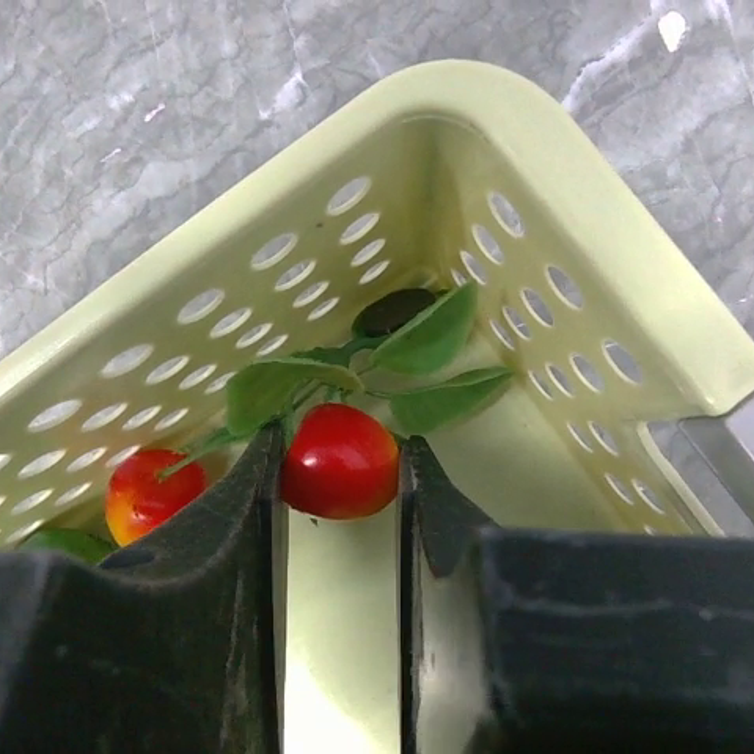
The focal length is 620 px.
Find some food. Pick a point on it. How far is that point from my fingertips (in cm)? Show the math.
Where the fingertips would meet: pixel (364, 442), depth ≈ 14.9 cm
Food: pixel (340, 467), depth ≈ 12.8 cm
Forward = object depth − fingertip depth = 12.8 − 14.9 = -2.1 cm
Right of the fingertips ≈ -0.5 cm
Down from the fingertips ≈ 0.3 cm
Total distance = √(forward² + right² + down²) = √((-2.1)² + (-0.5)² + 0.3²) = 2.2 cm
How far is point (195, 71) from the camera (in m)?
0.175
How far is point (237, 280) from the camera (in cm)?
10.0
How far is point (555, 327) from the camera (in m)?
0.111
